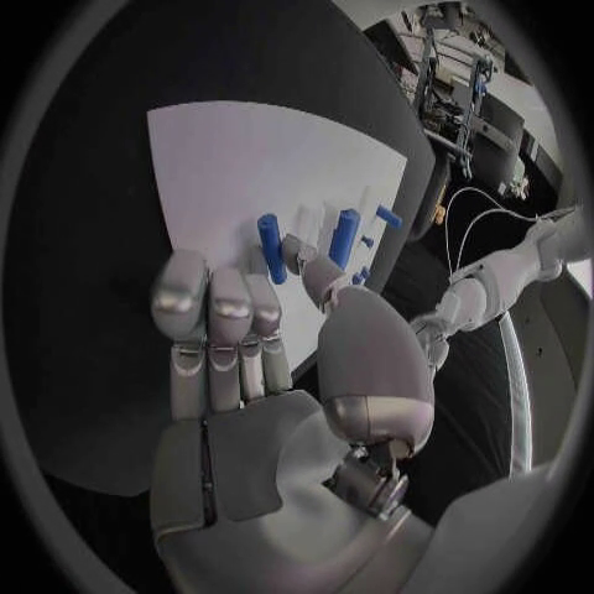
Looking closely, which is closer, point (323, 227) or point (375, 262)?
point (323, 227)

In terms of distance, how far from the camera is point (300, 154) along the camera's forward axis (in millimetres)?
113

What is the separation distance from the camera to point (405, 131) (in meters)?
0.190

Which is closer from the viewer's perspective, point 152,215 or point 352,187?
point 152,215

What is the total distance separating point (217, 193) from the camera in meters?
0.092

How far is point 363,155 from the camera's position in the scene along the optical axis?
0.158m

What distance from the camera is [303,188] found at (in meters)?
0.134

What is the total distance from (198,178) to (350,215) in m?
0.142

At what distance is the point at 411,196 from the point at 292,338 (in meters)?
0.463

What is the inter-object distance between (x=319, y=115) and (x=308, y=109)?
13 mm

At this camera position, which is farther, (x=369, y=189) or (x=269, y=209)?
(x=369, y=189)

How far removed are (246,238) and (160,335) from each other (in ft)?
0.329

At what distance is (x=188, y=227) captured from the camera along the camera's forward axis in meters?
0.090

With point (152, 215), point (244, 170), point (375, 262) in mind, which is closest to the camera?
point (152, 215)

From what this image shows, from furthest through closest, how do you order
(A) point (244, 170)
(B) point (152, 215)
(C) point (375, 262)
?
(C) point (375, 262), (A) point (244, 170), (B) point (152, 215)

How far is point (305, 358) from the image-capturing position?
397 millimetres

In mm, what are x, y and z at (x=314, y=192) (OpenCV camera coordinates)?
(22, -78, 144)

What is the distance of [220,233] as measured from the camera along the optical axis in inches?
4.24

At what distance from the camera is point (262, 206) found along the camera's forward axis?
0.389ft

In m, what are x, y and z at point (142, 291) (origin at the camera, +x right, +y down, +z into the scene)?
(-0.103, -0.003, 0.089)

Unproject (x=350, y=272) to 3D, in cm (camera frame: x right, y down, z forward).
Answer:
(10.9, -3.4, 29.5)

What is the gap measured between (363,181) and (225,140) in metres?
0.171

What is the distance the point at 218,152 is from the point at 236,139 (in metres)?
0.013
